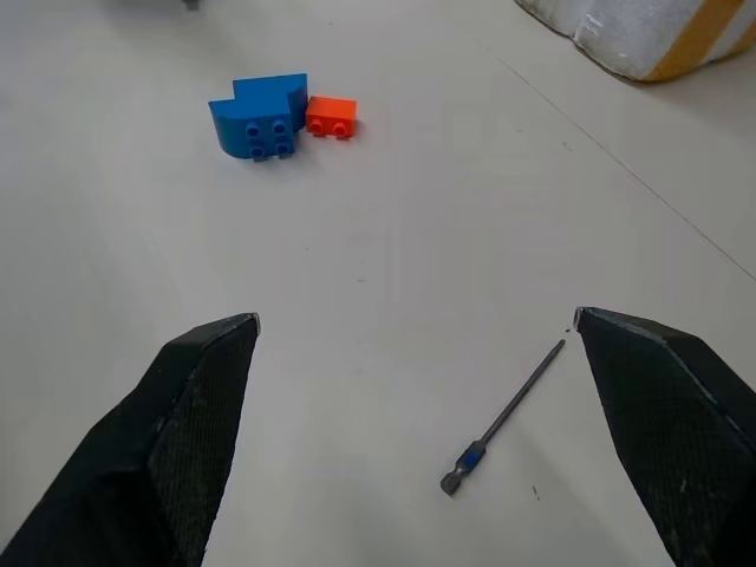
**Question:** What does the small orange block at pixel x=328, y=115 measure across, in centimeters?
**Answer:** 3.1 centimetres

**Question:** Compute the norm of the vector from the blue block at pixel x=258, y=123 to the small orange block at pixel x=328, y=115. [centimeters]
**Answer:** 4.8 centimetres

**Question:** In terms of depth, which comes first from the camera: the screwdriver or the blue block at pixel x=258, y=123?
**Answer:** The screwdriver

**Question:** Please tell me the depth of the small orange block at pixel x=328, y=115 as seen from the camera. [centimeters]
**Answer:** 29.2 centimetres

